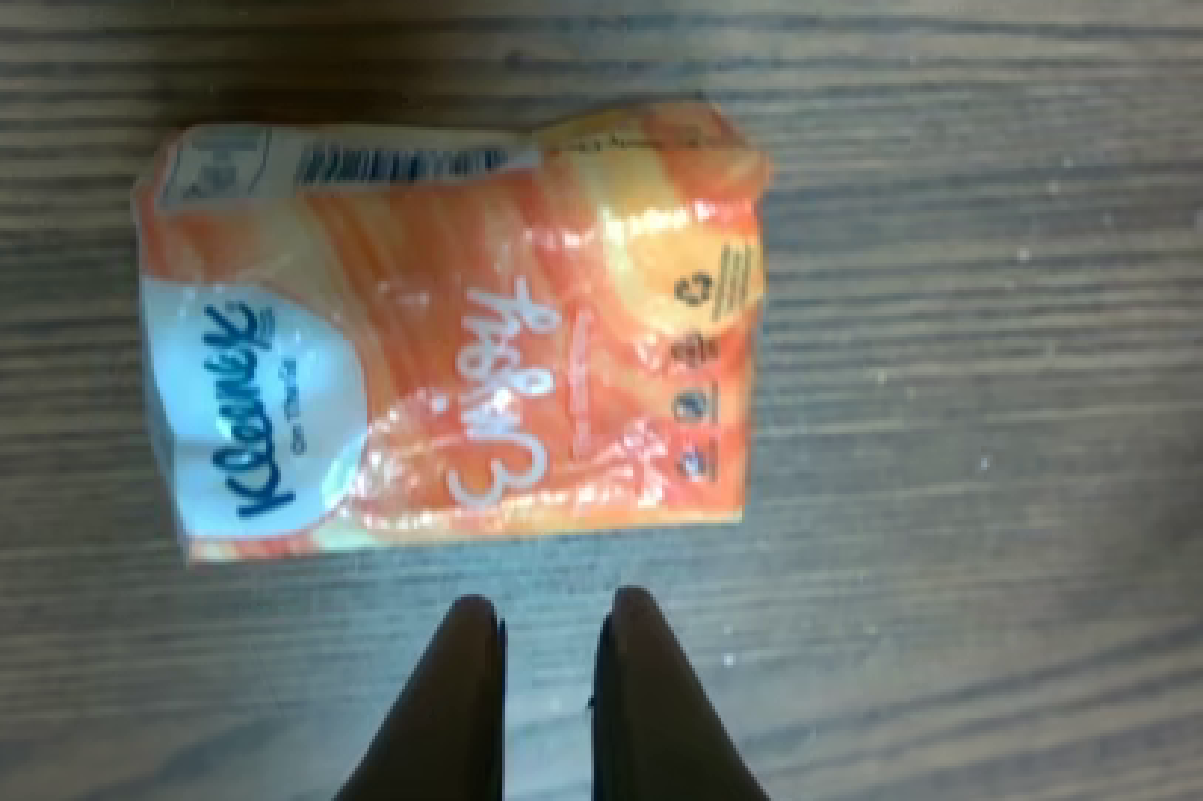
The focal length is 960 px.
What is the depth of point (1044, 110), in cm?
13.8
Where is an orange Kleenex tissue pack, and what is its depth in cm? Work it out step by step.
Location: (453, 335)
Opposite edges: (144, 348), (758, 312)
Apparent span = √((758 - 144)² + (348 - 312)²) = 615 px
Real span ≈ 7.0 cm
Distance = focal length · real span / apparent span = 960 · 7.0 / 615 = 10.9 cm
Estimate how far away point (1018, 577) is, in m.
0.171
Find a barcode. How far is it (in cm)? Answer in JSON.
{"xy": [400, 158], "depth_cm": 11.2}
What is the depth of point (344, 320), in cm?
10.6
